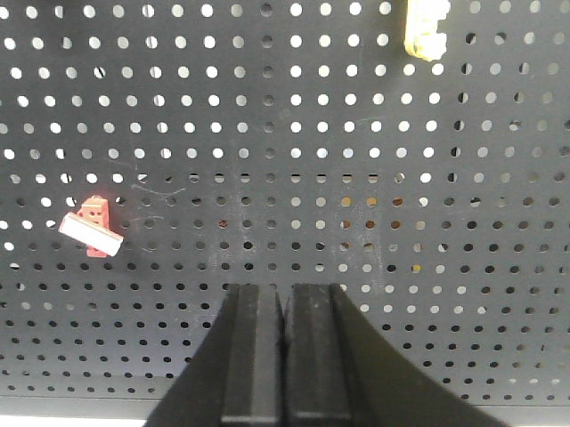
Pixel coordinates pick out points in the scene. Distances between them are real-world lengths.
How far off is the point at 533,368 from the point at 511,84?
0.21 meters

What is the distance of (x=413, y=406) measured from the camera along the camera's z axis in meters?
0.07

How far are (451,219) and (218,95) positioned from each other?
0.530 ft

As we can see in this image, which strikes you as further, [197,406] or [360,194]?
[360,194]

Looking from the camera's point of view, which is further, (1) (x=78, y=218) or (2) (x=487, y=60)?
(1) (x=78, y=218)

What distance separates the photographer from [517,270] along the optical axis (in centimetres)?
29.1

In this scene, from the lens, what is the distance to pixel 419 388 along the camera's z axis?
2.75 inches

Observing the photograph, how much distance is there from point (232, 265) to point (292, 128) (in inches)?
4.01

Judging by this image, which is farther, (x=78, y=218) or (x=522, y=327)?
(x=522, y=327)

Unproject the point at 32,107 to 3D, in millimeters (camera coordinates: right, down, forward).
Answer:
(-146, -55, 260)

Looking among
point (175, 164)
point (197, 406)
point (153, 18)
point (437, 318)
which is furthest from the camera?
point (437, 318)

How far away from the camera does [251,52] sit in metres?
0.25

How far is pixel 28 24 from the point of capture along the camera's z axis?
0.24 metres

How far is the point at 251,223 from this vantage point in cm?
28.6

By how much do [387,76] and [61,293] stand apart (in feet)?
0.85

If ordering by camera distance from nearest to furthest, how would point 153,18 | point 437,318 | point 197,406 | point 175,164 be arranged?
point 197,406 → point 153,18 → point 175,164 → point 437,318

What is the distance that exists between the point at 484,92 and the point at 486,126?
0.066ft

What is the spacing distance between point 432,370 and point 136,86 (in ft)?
0.92

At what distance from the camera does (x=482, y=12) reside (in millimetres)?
234

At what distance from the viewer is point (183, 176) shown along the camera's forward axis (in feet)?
0.90

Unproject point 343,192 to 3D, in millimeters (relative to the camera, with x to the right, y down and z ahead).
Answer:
(37, -5, 275)

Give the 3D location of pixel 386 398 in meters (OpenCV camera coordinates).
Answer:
(0.015, 0.030, 0.066)

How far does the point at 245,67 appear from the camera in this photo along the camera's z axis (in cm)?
24.9
